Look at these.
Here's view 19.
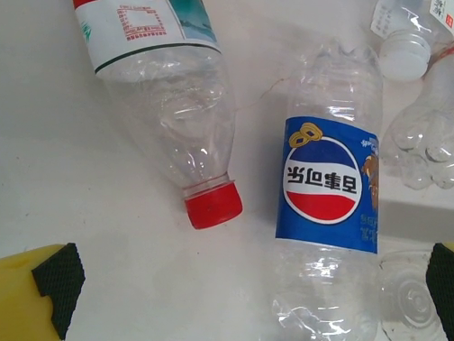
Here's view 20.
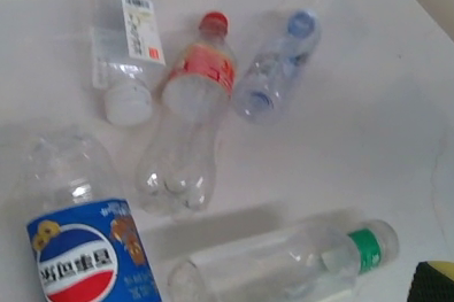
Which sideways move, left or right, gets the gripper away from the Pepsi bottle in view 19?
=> Left
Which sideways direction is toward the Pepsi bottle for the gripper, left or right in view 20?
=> Left
